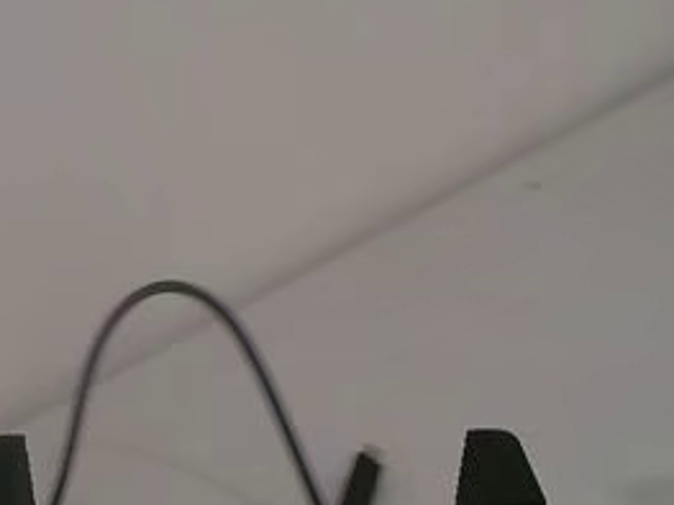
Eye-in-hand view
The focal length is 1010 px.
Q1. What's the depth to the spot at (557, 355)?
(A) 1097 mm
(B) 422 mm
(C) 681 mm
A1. (B) 422 mm

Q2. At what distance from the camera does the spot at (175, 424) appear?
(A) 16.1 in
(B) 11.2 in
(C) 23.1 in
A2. (A) 16.1 in

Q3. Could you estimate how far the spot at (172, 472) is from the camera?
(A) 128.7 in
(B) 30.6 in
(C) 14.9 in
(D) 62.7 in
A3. (C) 14.9 in

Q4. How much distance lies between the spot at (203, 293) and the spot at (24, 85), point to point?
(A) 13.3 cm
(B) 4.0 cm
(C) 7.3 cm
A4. (A) 13.3 cm

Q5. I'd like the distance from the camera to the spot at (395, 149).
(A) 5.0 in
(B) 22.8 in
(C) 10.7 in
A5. (B) 22.8 in

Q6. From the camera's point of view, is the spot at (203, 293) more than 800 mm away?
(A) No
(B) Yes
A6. (A) No

